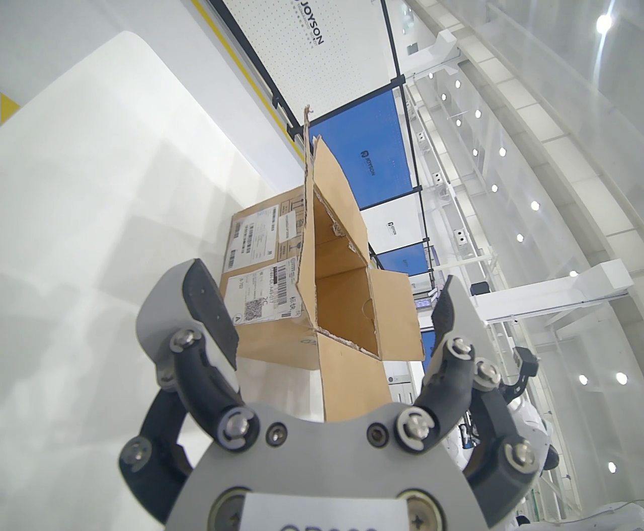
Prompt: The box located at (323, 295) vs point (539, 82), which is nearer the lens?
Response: The box located at (323, 295).

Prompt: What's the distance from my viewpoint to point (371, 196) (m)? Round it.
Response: 3.3 m.

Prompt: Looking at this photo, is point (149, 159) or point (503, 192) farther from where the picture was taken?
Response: Point (503, 192).

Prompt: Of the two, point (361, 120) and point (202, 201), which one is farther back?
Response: Point (361, 120).

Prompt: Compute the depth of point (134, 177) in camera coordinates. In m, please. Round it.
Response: 0.3 m.

